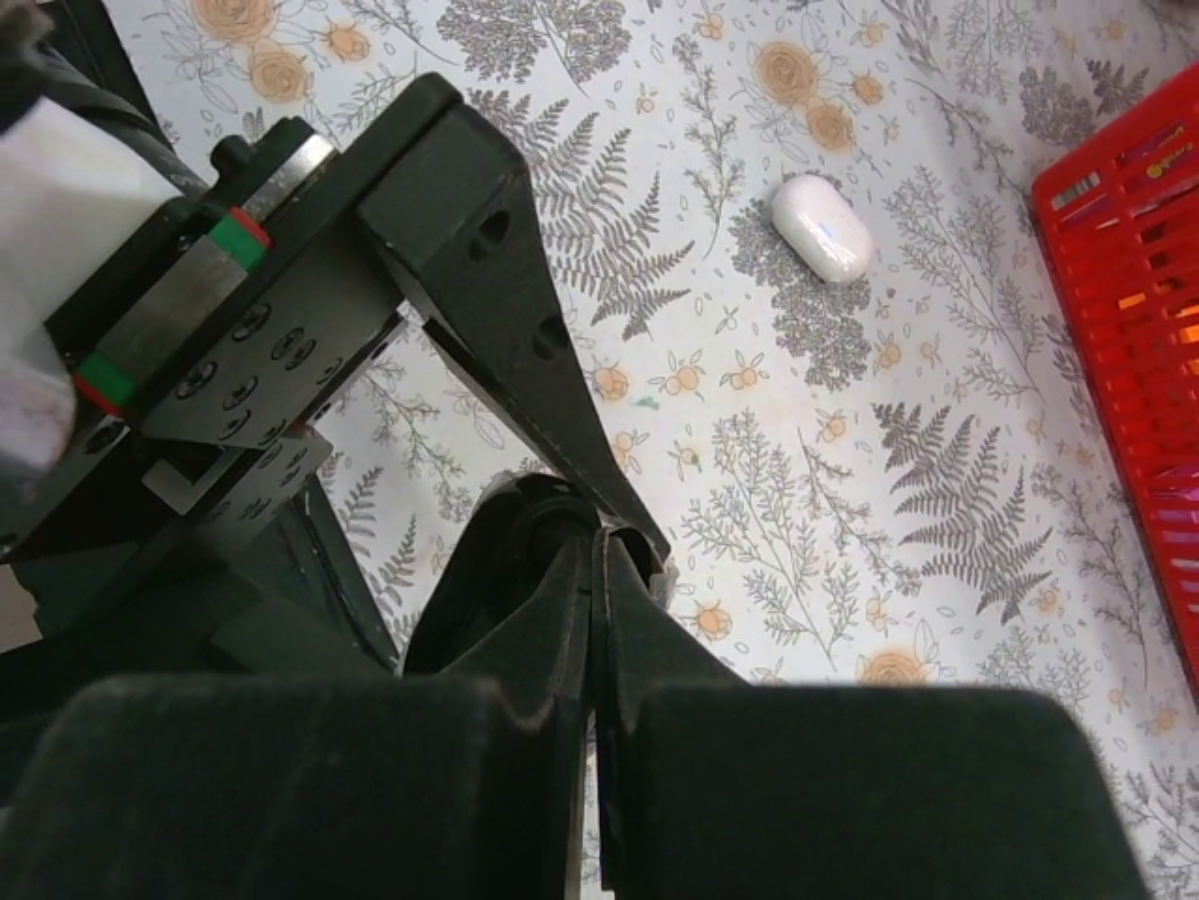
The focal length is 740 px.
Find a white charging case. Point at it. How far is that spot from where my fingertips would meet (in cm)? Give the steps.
Where the fingertips would meet: at (593, 553), depth ≈ 14.9 cm
White charging case: at (814, 216), depth ≈ 40.6 cm
Forward = object depth - fingertip depth = 40.6 - 14.9 = 25.7 cm
Right of the fingertips ≈ 12.0 cm
Down from the fingertips ≈ -15.3 cm
Straight-line distance = sqrt(forward^2 + right^2 + down^2) = sqrt(25.7^2 + 12.0^2 + (-15.3)^2) = 32.2 cm
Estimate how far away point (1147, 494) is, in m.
0.452
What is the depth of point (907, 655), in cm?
42.5
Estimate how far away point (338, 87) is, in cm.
37.2
